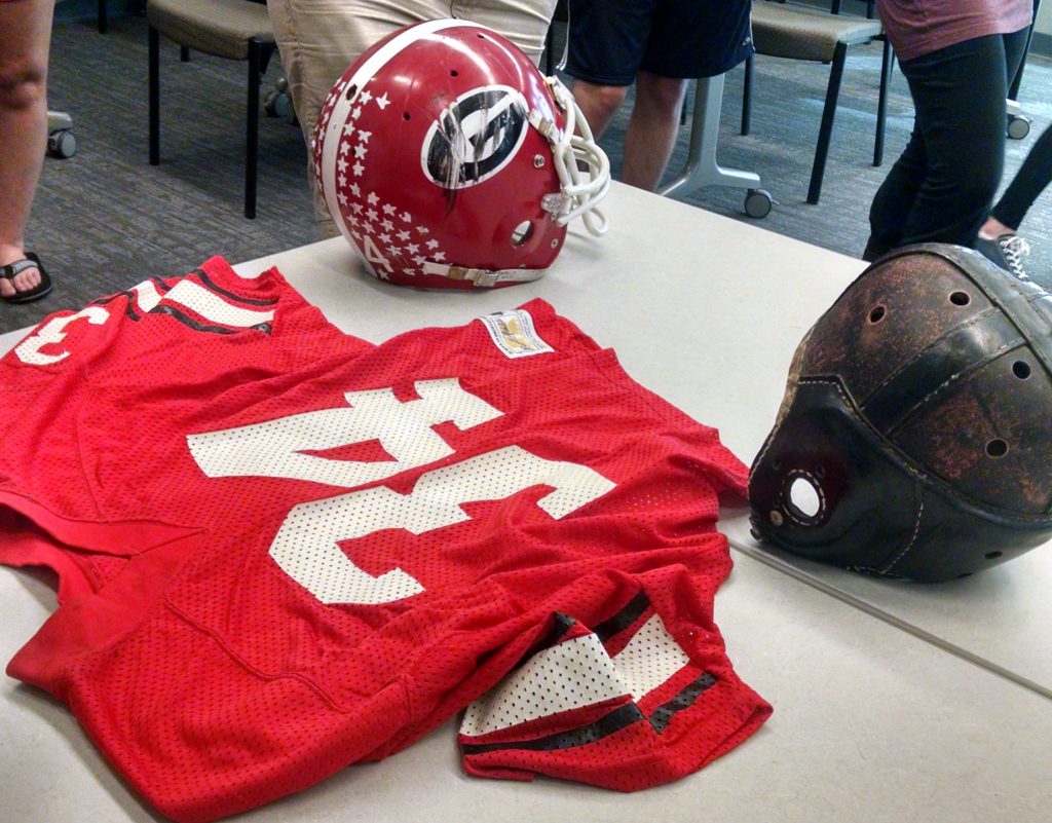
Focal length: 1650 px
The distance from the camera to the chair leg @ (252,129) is 330 centimeters.
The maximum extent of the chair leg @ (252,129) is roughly 36 centimeters.
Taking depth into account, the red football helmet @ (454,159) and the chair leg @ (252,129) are 149 centimeters apart.
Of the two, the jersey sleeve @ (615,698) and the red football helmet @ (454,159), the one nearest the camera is the jersey sleeve.
